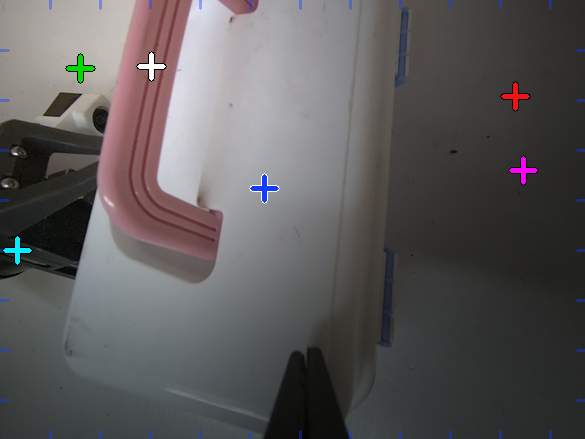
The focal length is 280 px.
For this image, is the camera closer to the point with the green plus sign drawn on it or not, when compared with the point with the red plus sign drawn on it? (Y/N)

N

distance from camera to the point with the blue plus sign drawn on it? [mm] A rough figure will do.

111mm

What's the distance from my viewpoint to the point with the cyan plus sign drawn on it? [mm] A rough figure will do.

184mm

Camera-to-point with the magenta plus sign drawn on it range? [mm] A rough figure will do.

204mm

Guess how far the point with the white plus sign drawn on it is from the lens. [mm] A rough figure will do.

101mm

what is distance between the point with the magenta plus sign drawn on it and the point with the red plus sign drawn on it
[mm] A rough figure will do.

58mm

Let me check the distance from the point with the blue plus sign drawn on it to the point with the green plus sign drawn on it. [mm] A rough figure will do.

399mm

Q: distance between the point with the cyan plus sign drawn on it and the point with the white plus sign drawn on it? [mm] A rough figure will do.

163mm

